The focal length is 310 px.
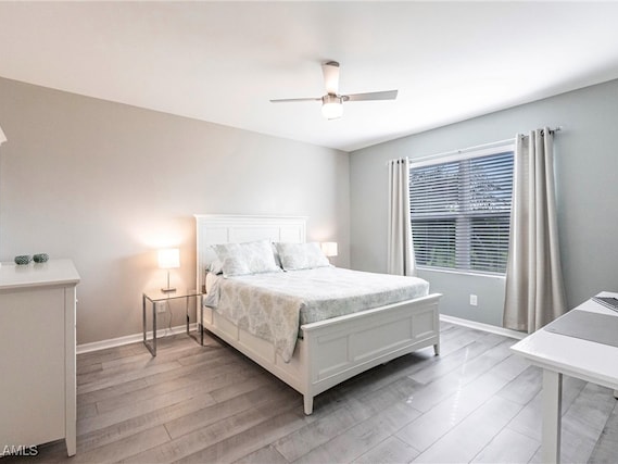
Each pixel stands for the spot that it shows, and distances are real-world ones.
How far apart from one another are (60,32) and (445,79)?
3010 millimetres

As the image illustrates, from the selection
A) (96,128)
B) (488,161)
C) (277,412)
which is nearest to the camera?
(277,412)

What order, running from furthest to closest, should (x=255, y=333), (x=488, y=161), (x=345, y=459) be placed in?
(x=488, y=161), (x=255, y=333), (x=345, y=459)

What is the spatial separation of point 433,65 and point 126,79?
2682 millimetres

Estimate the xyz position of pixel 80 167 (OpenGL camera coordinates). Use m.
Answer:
(-2.28, 0.64, -3.08)

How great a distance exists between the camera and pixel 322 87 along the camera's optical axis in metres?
2.92

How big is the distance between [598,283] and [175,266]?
13.7 feet

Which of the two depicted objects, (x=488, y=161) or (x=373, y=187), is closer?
(x=488, y=161)

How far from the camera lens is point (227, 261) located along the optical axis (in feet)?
10.8

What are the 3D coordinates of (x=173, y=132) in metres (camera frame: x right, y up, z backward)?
(-1.58, 1.16, -3.59)

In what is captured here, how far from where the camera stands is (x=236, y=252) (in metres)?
3.42

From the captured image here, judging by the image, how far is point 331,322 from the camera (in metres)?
2.18

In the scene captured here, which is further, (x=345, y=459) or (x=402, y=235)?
(x=402, y=235)

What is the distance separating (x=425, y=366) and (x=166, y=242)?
3.01 m

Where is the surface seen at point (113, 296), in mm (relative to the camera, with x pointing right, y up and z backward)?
(-2065, -677, -3262)

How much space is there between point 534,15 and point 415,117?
1.82 m

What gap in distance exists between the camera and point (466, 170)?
12.8 feet

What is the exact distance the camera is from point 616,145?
2753 mm

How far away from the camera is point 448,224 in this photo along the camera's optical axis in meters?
4.13

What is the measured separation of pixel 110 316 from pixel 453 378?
11.0 feet

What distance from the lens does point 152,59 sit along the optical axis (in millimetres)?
2437

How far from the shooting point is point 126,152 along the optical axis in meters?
3.31

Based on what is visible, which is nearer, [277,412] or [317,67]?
[277,412]
